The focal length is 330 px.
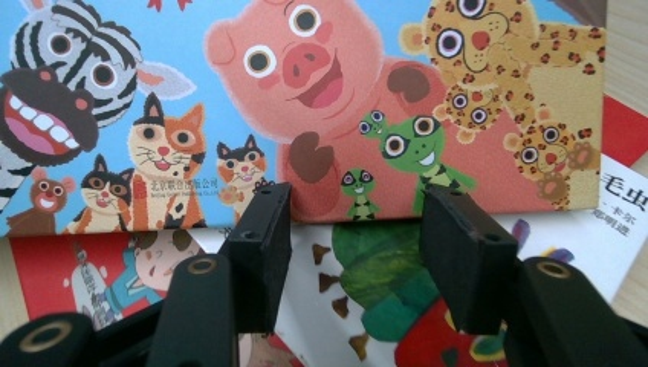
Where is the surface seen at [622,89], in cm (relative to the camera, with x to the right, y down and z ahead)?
(15.4, -4.8, 17.0)

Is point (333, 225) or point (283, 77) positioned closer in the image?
point (283, 77)

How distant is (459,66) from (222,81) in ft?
0.214

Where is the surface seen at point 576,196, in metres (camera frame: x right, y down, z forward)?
(0.073, 0.004, 0.094)

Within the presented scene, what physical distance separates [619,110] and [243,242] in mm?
176

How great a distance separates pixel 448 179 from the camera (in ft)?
0.309

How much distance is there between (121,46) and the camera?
90 mm

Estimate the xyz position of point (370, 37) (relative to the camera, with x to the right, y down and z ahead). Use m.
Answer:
(0.013, -0.039, 0.090)

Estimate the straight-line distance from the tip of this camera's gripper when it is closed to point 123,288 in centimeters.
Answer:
8.6

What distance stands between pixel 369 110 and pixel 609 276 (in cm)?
9.1

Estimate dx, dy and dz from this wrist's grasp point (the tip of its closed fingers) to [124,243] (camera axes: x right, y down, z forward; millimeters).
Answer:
(-85, 17, 14)

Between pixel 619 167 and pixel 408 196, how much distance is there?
0.088m

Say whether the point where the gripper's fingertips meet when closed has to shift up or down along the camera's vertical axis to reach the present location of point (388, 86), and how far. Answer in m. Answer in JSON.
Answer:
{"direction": "up", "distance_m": 0.033}

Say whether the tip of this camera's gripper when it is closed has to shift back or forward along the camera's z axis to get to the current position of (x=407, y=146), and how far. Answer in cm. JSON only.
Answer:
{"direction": "back", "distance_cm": 1.9}

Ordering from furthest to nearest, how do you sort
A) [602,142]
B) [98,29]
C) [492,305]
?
[602,142], [98,29], [492,305]

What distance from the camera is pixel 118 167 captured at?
0.094 meters

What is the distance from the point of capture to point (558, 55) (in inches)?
3.57

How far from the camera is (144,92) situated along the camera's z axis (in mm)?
91

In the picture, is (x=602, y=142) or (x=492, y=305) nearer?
(x=492, y=305)

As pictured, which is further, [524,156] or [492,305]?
[524,156]

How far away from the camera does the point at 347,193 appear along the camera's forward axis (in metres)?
0.095

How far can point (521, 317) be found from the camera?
0.060m

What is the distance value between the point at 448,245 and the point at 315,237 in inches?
1.82

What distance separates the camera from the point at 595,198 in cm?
9.6

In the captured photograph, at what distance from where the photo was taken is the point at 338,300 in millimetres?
100

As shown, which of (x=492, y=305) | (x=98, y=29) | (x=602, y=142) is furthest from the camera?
(x=602, y=142)
